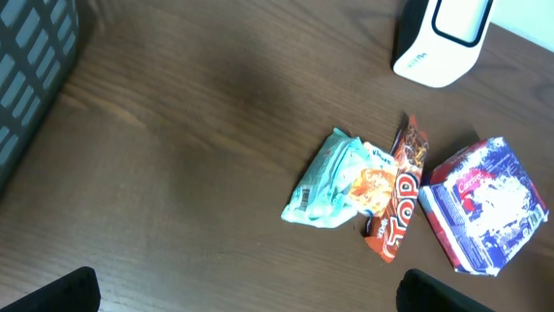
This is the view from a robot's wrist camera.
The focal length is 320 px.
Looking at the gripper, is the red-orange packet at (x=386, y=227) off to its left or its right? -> Right.
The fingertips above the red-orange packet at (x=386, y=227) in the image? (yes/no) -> No.
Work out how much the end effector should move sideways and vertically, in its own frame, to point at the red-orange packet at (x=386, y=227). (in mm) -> Shift 157 mm right and 135 mm down.
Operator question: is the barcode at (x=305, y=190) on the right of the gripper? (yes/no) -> Yes.
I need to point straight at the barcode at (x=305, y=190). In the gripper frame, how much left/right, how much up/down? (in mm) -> You'd move 62 mm right and 90 mm down.
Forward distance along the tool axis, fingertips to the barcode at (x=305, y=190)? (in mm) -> Around 224 mm to go.
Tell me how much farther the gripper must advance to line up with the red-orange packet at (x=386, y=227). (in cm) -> Roughly 22.0 cm ahead of the tips.
